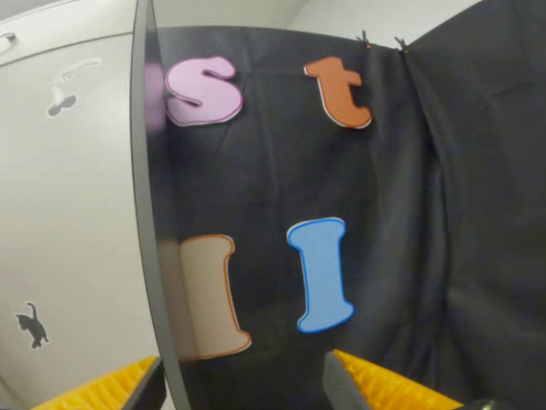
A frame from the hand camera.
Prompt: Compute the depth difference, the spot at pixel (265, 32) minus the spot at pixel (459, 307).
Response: 0.121 meters farther.

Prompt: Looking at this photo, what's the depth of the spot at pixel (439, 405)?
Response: Looks like 0.077 meters.

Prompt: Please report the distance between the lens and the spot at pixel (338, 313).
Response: Roughly 0.651 meters.

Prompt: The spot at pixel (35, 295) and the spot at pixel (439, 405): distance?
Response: Close to 0.326 meters.

